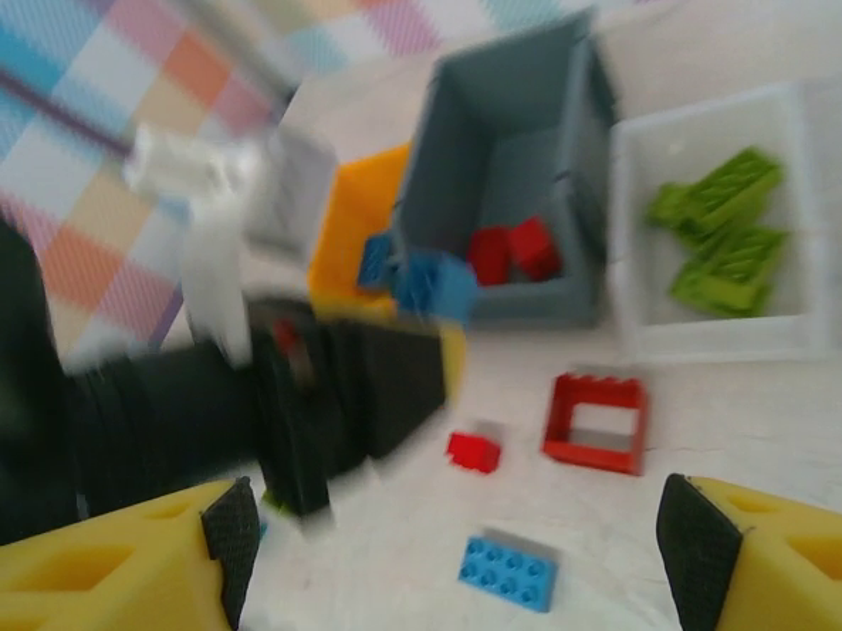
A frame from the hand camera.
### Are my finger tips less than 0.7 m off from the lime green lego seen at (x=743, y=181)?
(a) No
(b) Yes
(b) Yes

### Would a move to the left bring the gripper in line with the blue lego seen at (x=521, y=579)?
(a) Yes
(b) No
(b) No

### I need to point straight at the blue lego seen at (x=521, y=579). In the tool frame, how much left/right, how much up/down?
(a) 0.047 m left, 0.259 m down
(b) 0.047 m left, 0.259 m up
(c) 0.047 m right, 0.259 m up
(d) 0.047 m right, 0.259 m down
(d) 0.047 m right, 0.259 m down

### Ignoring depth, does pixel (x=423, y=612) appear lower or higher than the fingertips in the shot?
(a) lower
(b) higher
(a) lower

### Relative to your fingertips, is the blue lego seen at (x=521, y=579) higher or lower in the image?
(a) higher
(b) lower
(b) lower

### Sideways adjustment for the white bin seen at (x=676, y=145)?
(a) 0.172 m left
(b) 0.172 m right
(b) 0.172 m right

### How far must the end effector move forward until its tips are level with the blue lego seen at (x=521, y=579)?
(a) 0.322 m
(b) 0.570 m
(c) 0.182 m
(c) 0.182 m

